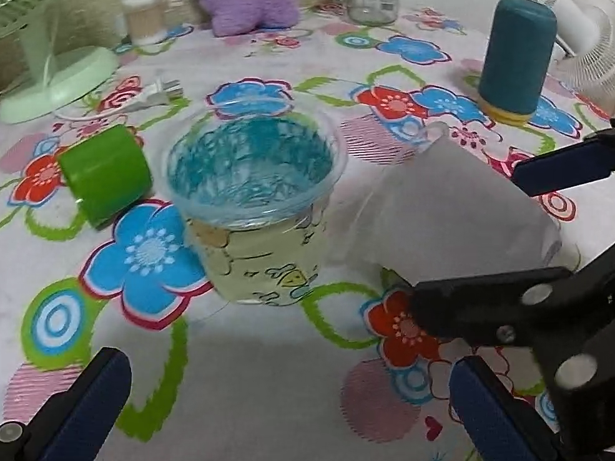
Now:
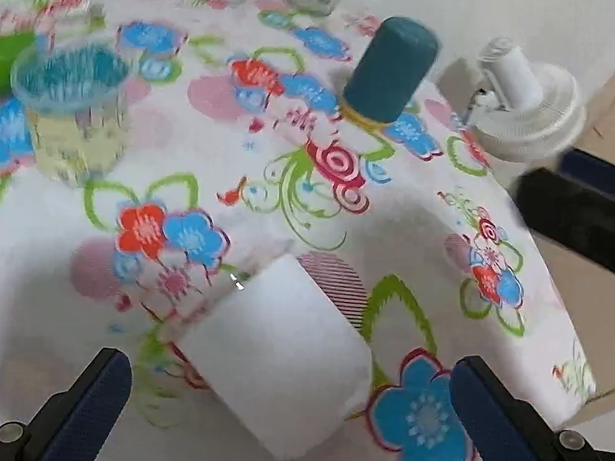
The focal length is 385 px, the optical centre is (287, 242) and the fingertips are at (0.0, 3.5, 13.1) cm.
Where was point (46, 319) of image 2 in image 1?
out of view
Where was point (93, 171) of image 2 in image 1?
[311, 279]
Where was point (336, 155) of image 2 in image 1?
[518, 163]
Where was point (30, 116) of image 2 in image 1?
[206, 233]
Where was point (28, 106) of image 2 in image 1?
[197, 220]
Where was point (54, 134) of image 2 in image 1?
[255, 248]
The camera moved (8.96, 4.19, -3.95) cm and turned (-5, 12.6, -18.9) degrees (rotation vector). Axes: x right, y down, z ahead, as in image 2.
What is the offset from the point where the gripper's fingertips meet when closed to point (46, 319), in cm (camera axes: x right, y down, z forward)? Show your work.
Same point in image 1: out of view, so can't triangulate
Estimated depth ~ 16.9 cm
Right of the camera ~ -12.6 cm
Down from the camera ~ 4.0 cm
From the fingertips = (right, down, depth) - fingertips = (-12.6, 4.0, 16.9) - (0.0, 3.5, 13.1) = (-12.6, 0.5, 3.8) cm
If I closed now, would that point be between the fingertips? no
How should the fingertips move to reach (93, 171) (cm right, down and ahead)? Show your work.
Same point in image 1: (311, 279)
Lens distortion: too large to triangulate
Estimated depth ~ 21.5 cm
Right of the camera ~ -12.1 cm
Down from the camera ~ -4.4 cm
From the fingertips = (right, down, depth) - fingertips = (-12.1, -4.4, 21.5) - (0.0, 3.5, 13.1) = (-12.1, -7.9, 8.4) cm
If I closed now, would that point be between the fingertips? no
